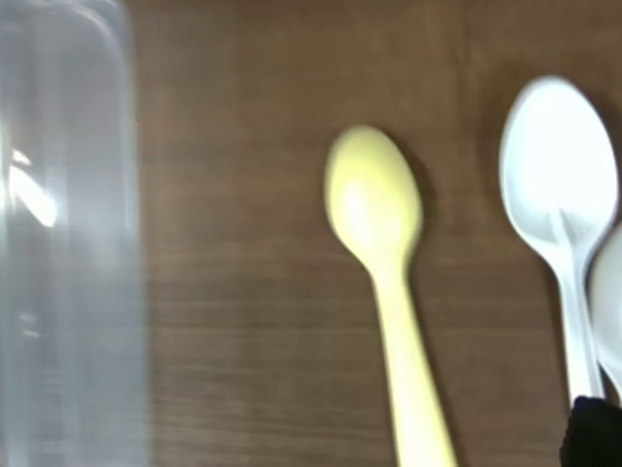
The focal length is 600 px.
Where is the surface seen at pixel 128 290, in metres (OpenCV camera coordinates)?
(-0.080, 0.025, 0.258)

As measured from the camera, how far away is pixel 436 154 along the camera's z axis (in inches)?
9.05

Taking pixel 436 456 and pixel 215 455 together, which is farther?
pixel 215 455

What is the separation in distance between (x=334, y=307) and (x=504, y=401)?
0.073 m

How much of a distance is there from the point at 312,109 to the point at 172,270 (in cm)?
9.0

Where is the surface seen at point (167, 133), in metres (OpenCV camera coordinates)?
(-0.061, -0.042, 0.248)

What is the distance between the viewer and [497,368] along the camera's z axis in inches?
9.24

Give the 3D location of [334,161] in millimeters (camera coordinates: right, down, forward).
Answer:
(9, -28, 231)

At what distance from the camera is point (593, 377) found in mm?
227

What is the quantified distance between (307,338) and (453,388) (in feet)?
0.195

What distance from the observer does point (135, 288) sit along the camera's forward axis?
0.258 m

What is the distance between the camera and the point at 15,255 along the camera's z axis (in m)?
0.266

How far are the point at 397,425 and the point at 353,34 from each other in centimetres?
15.4

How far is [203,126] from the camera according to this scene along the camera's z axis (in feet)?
0.803

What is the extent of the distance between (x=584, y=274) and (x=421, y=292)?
0.058 m

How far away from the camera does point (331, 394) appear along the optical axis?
0.247m

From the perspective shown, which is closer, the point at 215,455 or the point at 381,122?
the point at 381,122

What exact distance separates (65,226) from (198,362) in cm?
8.4

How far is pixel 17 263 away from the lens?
0.267 m

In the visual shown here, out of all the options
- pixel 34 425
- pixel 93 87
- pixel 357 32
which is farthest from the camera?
pixel 34 425

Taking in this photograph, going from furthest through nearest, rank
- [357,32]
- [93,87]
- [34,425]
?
[34,425] → [93,87] → [357,32]

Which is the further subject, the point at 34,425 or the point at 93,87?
the point at 34,425

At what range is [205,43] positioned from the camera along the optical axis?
24.1cm
